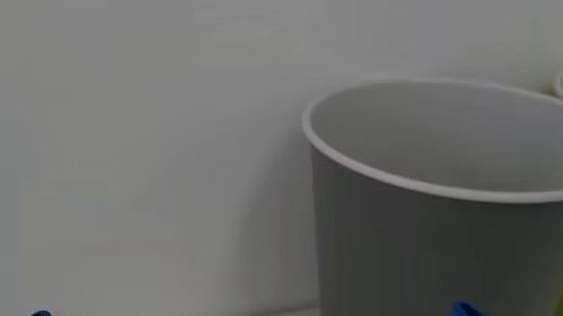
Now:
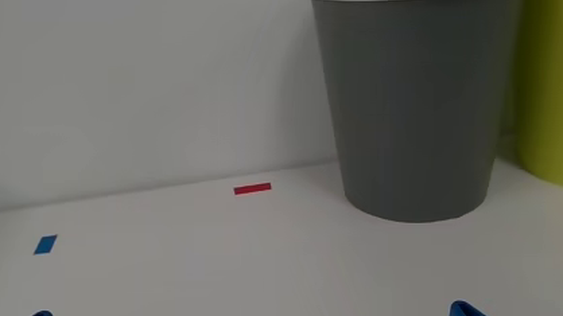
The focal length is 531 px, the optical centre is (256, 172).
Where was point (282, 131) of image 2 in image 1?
[242, 274]
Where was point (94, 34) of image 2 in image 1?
out of view
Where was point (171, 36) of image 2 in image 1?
[96, 153]
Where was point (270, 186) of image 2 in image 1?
out of view
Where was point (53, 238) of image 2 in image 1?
out of view
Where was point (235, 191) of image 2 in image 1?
out of view
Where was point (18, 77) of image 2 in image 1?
out of view
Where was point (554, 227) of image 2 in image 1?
out of view
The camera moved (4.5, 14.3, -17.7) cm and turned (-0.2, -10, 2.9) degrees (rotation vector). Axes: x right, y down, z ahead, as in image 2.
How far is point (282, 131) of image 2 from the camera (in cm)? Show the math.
Same point in image 1: (242, 274)
Lens distortion: small
Without the rotation = (242, 274) rotated by (0.2, 10, -2.9) degrees = (340, 271)
Shift in y = 271 - 131 = 140 px
Pixels from centre = 271 - 172 = 99 px
Depth = (focal length · move down - pixels from centre · move ahead) / shift = (531 · 14.3 - 99 · (-17.7)) / 140 = (7593.3 - (-1752.3)) / 140 = 9345.6 / 140 = 66.8 cm
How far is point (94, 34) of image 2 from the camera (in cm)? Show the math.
Same point in image 1: out of view, so can't triangulate
Estimated depth ≈ 59.8 cm
